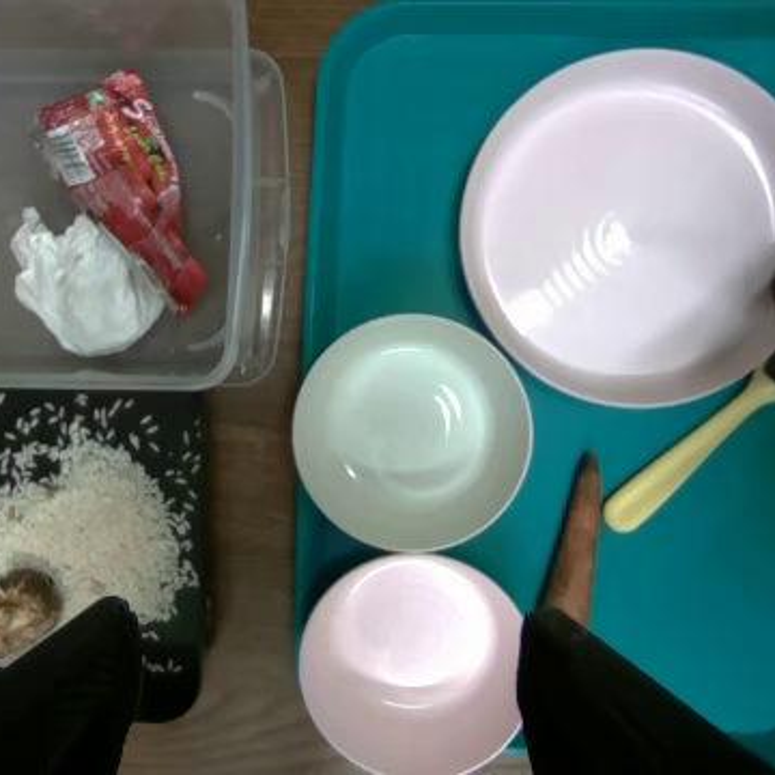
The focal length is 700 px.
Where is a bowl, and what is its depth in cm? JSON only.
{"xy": [412, 431], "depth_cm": 38.6}
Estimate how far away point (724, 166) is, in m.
0.372
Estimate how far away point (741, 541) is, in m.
0.384
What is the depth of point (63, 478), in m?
0.413
